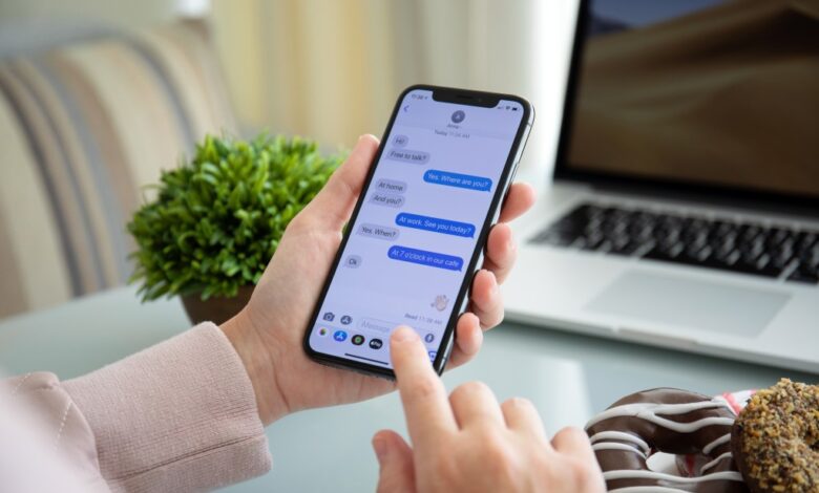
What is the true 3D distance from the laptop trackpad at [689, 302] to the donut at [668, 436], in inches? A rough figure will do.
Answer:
Around 9 inches
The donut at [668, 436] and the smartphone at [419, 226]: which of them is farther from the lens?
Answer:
The smartphone
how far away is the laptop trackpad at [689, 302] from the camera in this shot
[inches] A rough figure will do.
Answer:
Around 35 inches
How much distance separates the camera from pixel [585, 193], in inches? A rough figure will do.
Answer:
Around 44 inches
